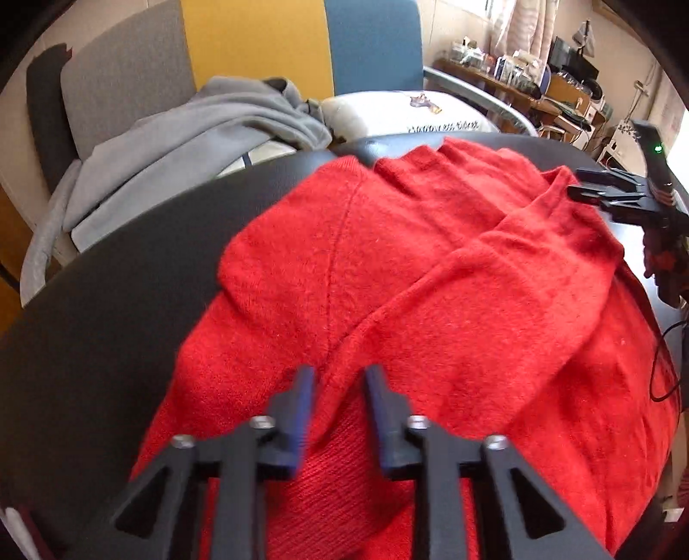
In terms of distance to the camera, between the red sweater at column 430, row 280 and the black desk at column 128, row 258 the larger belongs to the black desk.
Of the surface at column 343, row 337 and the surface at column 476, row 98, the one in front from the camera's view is the surface at column 343, row 337.
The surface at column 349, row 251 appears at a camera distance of 14 centimeters.
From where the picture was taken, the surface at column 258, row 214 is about 20 centimeters away.
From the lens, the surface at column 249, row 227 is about 16 centimeters away.
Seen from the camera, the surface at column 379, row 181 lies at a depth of 19 centimeters.
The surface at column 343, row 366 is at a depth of 11 centimeters.
